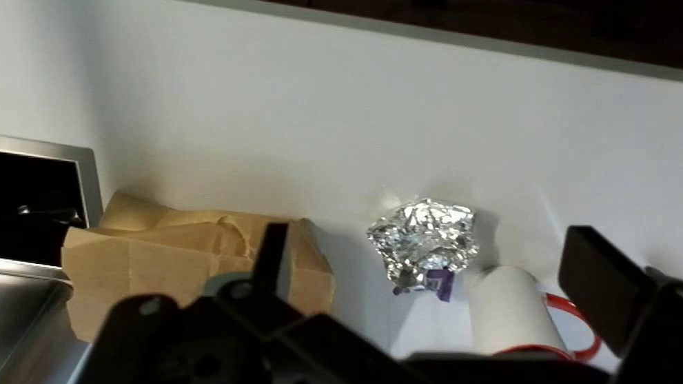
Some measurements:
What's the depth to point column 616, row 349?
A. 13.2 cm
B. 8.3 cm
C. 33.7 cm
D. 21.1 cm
A
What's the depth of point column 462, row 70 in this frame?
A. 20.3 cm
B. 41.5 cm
B
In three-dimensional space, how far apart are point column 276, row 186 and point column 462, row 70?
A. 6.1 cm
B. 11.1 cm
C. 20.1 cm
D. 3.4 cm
C
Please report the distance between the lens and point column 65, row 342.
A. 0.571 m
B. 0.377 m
A
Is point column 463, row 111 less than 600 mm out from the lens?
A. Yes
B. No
A
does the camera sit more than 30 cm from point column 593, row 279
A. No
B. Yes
A
